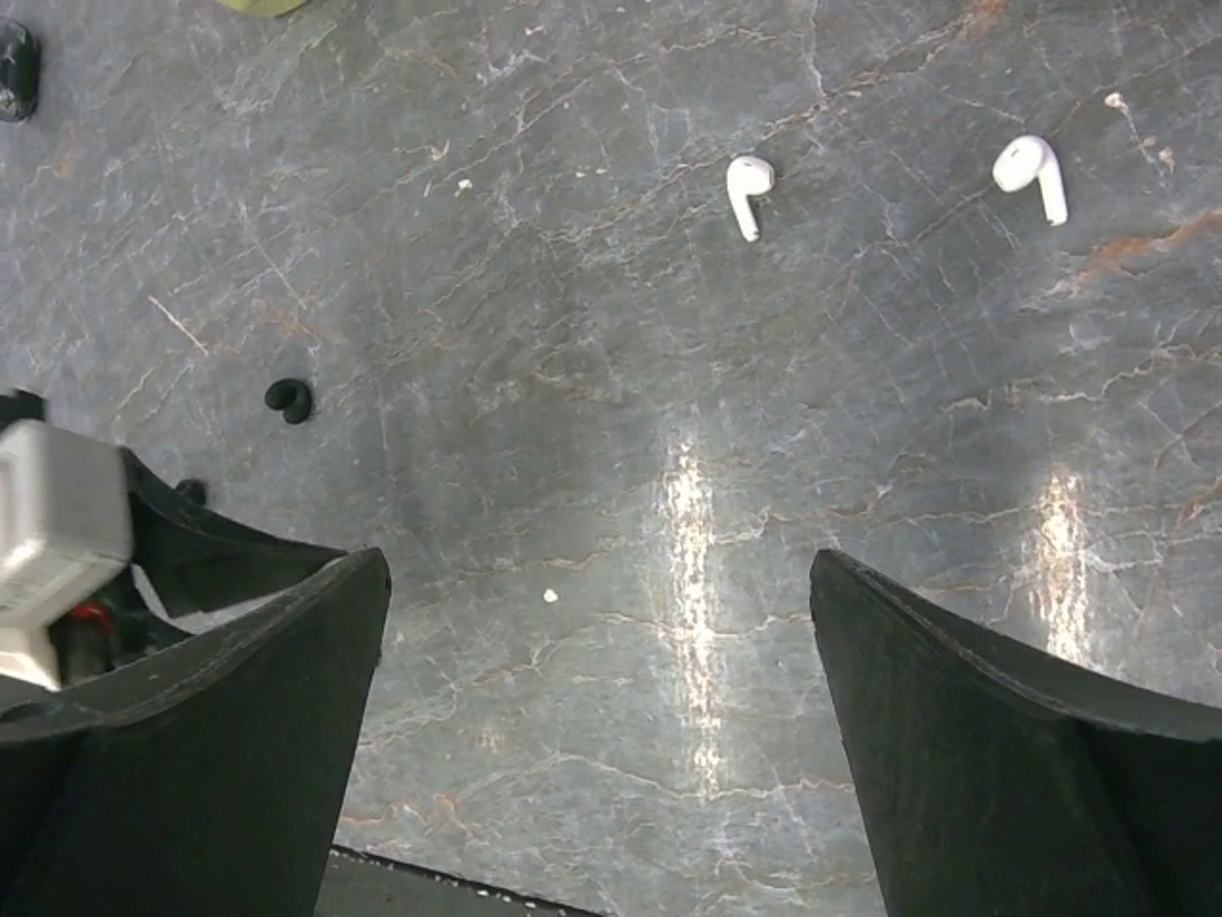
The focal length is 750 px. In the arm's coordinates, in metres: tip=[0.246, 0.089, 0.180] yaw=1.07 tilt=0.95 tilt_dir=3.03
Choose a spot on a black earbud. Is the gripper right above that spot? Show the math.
Black earbud: pixel (291, 396)
Going straight down, the gripper lands at: (797, 505)
Error right in the picture ~ -0.277 m
Error up in the picture ~ 0.052 m
Picture right, in the arm's axes = (cos(yaw), sin(yaw)) = (cos(1.07), sin(1.07)) = (0.480, 0.877)
Picture up, in the arm's axes = (-sin(yaw), cos(yaw)) = (-0.877, 0.480)
Move = error right * picture right + error up * picture up = -0.277 * (0.480, 0.877) + 0.052 * (-0.877, 0.480) = (-0.179, -0.218) m
Target = tip + move = (0.246, 0.089) + (-0.179, -0.218) = (0.067, -0.129) m
Length of the move = sqrt((-0.179)**2 + (-0.218)**2) = 0.282 m
Lined up (within 0.02 m)? 0.282 >= 0.02, so no
